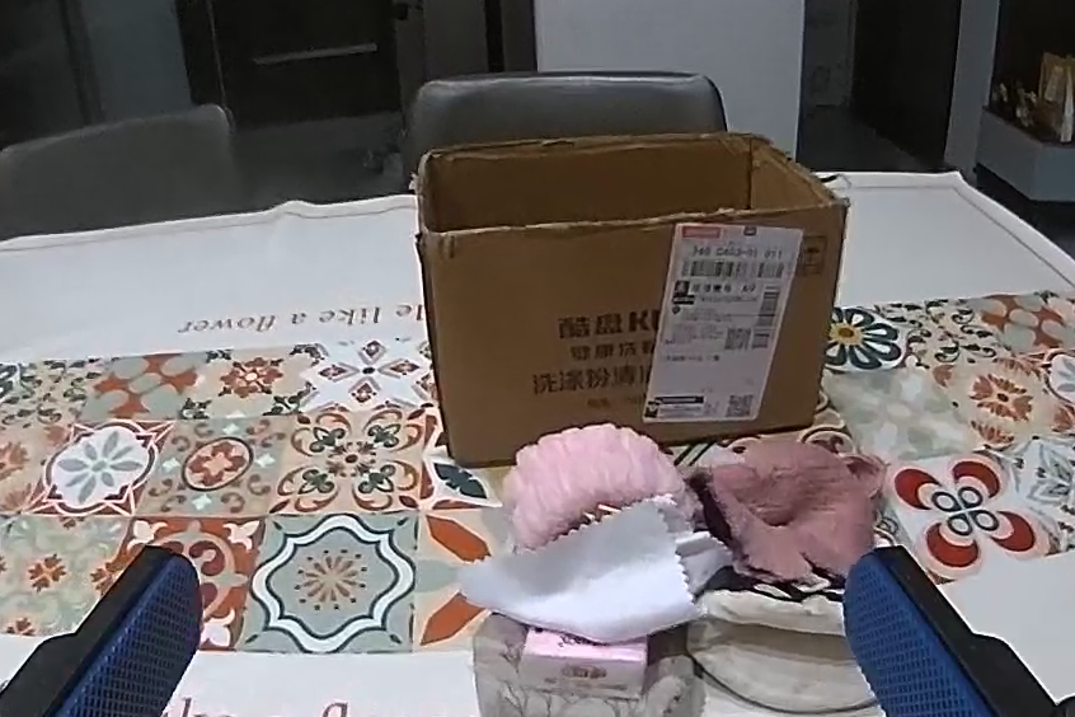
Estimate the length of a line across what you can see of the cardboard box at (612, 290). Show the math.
Physical size ~ 22.7 cm
Opposite edges: (427, 311), (839, 265)
Apparent size = sqrt((839 - 427)**2 + (311 - 265)**2) = 415 px
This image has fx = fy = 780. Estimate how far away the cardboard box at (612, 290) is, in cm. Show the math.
Depth = focal length * physical size / apparent size = 780 * 22.7 / 415 = 42.7 cm
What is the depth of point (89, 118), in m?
1.66
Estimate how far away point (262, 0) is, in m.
3.17
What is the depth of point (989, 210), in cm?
76.1
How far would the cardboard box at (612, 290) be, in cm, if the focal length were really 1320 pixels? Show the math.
Depth = focal length * physical size / apparent size = 1320 * 22.7 / 415 = 72.2 cm
